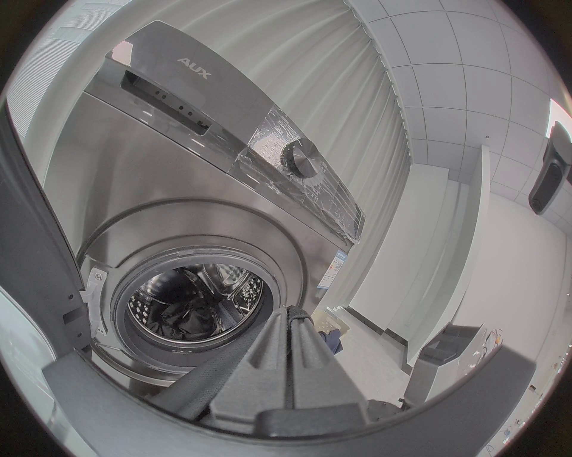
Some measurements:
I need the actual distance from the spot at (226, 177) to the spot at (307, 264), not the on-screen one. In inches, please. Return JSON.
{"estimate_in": 9.1}

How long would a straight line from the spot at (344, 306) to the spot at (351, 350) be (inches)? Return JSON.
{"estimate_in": 42.2}

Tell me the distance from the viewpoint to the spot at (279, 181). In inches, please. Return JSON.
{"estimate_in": 8.3}

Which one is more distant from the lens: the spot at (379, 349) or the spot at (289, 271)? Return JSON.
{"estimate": "spot at (379, 349)"}

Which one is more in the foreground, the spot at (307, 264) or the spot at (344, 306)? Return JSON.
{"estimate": "spot at (307, 264)"}

